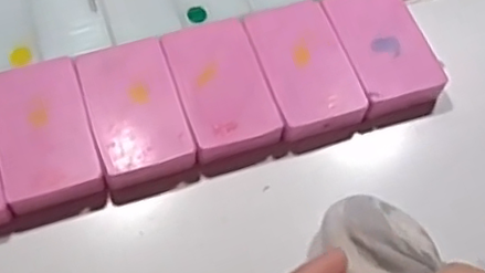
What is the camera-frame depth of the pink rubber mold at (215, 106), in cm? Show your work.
Opposite edges: (203, 25), (248, 164)
Physical size parallel to the image plane ≈ 7.3 cm
Size in pixels = √((248 - 203)² + (164 - 25)²) = 146 px
Focal length ≈ 680 px
Depth = focal length · physical size / size in pixels = 680 · 7.3 / 146 = 34.0 cm
